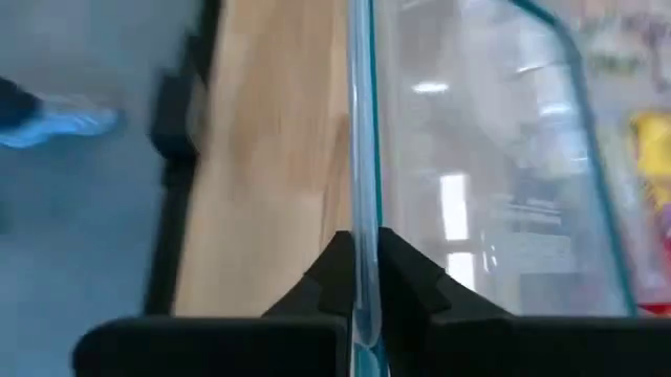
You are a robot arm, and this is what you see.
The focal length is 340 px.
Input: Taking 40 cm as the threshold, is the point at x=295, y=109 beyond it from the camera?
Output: No
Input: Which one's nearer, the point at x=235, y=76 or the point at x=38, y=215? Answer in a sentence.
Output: Between the point at x=235, y=76 and the point at x=38, y=215, the lens is nearest to the point at x=38, y=215.
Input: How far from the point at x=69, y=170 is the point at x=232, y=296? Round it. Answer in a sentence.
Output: The point at x=232, y=296 and the point at x=69, y=170 sit about 14 cm from each other.
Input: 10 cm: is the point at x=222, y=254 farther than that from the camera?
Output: Yes
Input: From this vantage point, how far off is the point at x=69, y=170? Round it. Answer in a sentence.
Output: Judging by eye, the point at x=69, y=170 is 23 cm from the camera.
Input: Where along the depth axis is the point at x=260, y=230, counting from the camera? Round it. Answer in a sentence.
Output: Relative to the camera, the point at x=260, y=230 sits at a depth of 25 cm.
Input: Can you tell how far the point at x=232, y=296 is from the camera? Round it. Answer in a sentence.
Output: Looking through the camera, the point at x=232, y=296 is about 23 cm away.
